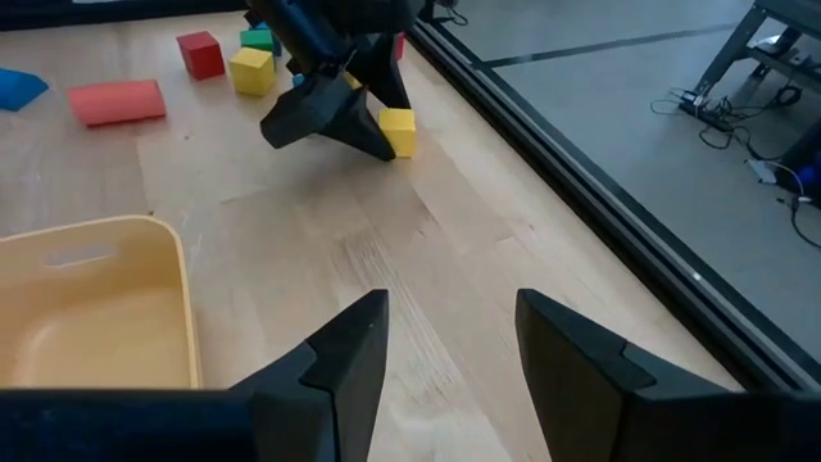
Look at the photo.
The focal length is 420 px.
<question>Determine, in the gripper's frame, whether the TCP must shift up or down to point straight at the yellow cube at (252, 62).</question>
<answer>up</answer>
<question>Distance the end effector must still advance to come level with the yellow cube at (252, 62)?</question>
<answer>approximately 0.310 metres</answer>
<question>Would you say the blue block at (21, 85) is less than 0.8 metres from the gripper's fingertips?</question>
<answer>yes</answer>
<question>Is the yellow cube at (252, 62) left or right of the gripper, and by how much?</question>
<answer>left by 0.158 metres</answer>
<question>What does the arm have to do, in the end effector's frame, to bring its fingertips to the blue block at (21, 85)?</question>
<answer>left by 0.336 metres, then up by 0.050 metres, then forward by 0.266 metres</answer>
